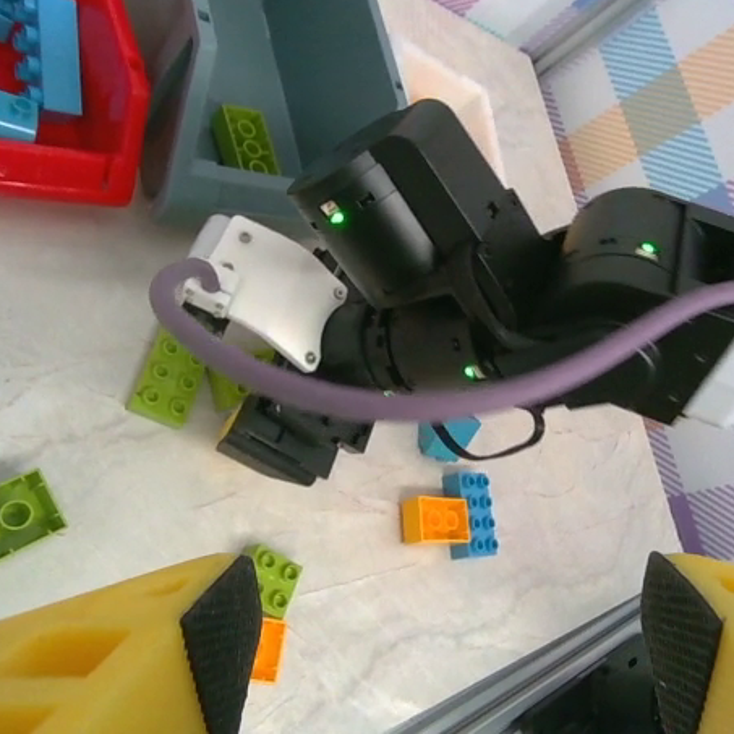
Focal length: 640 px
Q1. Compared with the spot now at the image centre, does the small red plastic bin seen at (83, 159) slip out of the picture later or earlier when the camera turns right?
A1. Earlier

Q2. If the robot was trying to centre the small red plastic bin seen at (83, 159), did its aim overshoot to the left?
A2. No

